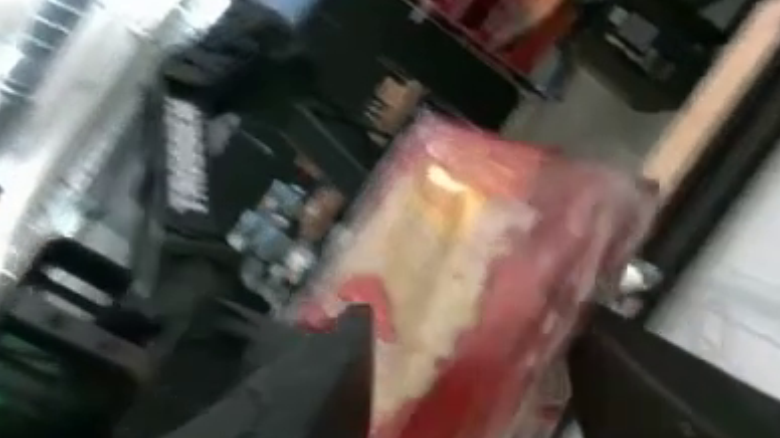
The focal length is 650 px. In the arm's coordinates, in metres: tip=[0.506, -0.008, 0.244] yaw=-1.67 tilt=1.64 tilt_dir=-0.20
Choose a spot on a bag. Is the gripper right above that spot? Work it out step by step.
Bag: at (463, 244)
Where the gripper would land: below the picture
Error right in the picture ≈ 0.009 m
Error up in the picture ≈ 0.011 m
Picture right, in the arm's axes = (cos(yaw), sin(yaw)) = (cos(-1.67), sin(-1.67)) = (-0.099, -0.995)
Picture up, in the arm's axes = (-sin(yaw), cos(yaw)) = (0.995, -0.099)
Move = error right * picture right + error up * picture up = 0.009 * (-0.099, -0.995) + 0.011 * (0.995, -0.099) = (0.010, -0.010) m
Goal = tip + move = (0.506, -0.008) + (0.010, -0.010) = (0.516, -0.018) m
Length of the move = sqrt(0.010^2 + (-0.010)^2) = 0.014 m
Lined up (within 0.02 m)? 0.014 < 0.02, so yes
